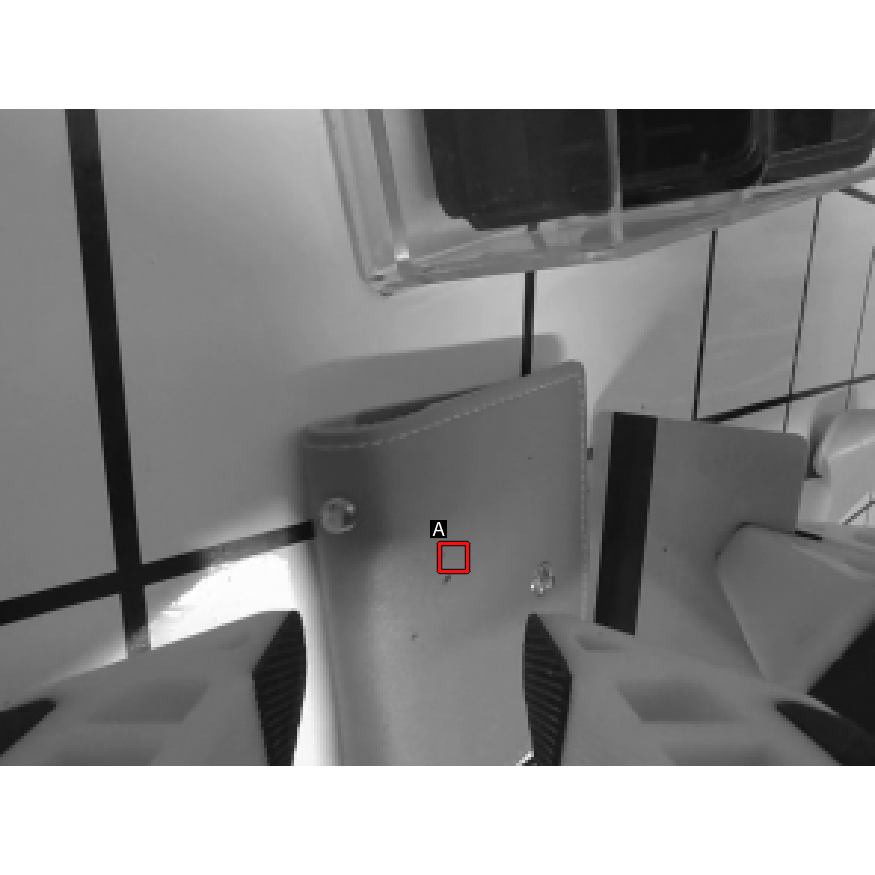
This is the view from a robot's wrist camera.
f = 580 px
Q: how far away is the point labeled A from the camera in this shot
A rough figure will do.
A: Approximately 127 mm
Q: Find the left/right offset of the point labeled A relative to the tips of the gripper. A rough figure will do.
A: Right 9 mm
